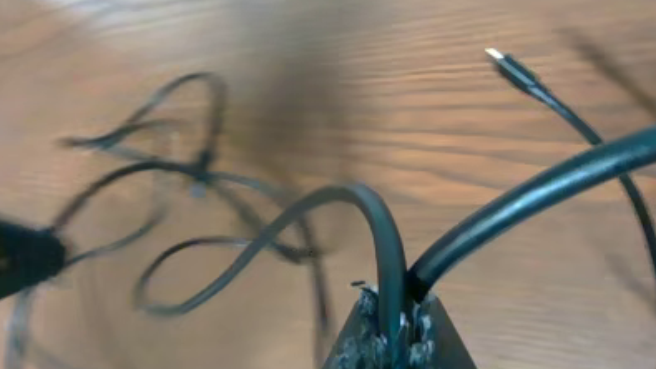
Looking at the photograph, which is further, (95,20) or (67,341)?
(95,20)

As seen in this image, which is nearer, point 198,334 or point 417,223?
point 417,223

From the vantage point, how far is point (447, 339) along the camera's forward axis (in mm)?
81

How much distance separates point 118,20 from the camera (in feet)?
2.12

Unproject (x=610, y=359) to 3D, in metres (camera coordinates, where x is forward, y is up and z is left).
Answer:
(0.231, -0.078, -0.125)

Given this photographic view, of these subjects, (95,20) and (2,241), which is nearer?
(2,241)

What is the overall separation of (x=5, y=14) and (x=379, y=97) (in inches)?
30.79

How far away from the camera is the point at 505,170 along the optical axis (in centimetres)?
28.9

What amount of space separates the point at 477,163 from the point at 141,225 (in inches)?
11.93

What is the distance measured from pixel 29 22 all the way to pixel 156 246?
56.3 cm

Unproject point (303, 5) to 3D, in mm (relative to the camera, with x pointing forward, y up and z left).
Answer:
(448, 150, 20)

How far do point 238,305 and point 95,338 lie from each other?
0.16m

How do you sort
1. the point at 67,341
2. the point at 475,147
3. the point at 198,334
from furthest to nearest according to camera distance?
the point at 67,341
the point at 198,334
the point at 475,147

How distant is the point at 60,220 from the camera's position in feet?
1.85

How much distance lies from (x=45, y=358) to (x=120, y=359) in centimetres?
10.5

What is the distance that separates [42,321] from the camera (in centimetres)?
52.2

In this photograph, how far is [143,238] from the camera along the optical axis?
0.47 meters

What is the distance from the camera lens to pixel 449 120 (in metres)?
0.32

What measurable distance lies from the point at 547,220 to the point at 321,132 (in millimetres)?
175

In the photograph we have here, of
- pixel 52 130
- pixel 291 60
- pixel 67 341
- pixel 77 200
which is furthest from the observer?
pixel 52 130

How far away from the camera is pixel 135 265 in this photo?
1.529ft

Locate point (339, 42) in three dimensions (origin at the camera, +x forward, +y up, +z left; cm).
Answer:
(40.6, 10.8, -1.0)

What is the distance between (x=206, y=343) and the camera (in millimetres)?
386
